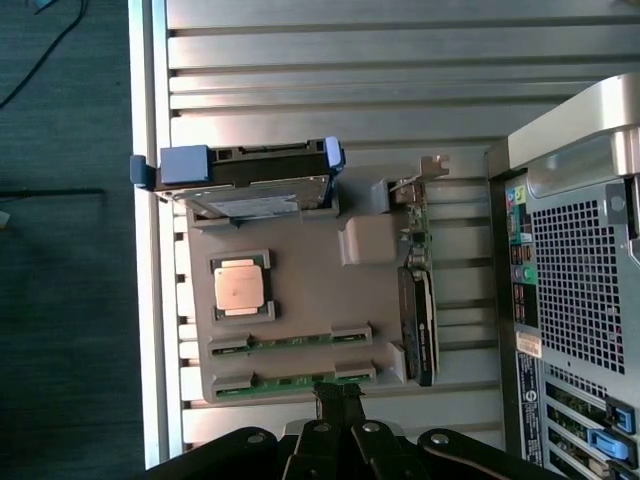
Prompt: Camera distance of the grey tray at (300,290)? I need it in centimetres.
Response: 36.9 cm

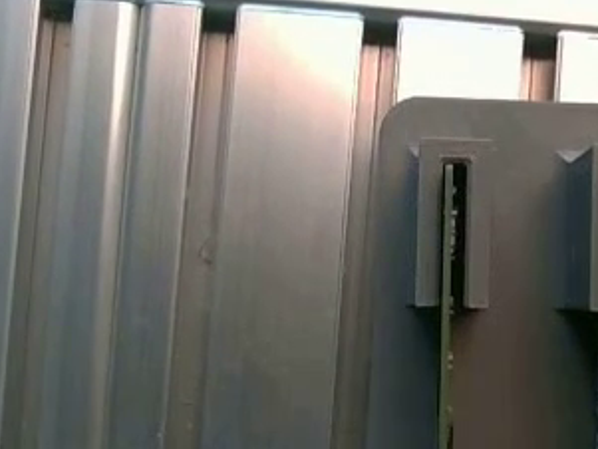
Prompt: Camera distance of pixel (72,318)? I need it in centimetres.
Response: 19.8 cm

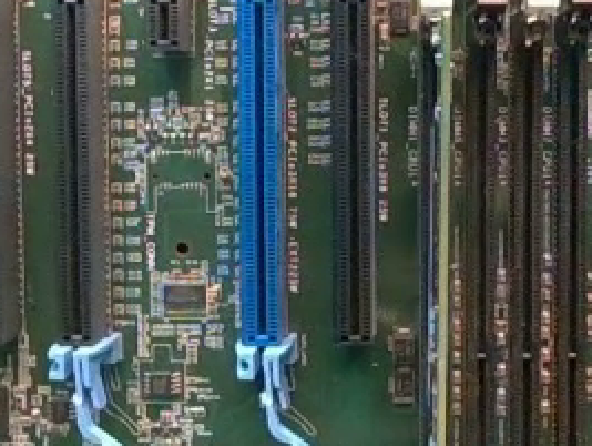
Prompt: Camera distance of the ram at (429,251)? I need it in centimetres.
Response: 19.8 cm

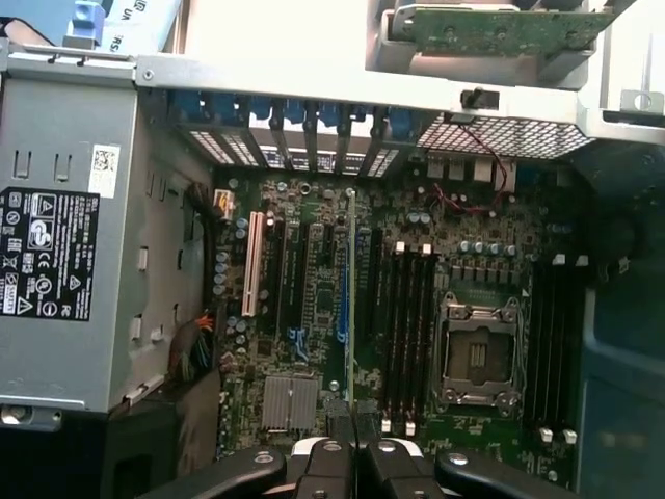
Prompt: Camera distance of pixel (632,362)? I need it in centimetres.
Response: 29.9 cm

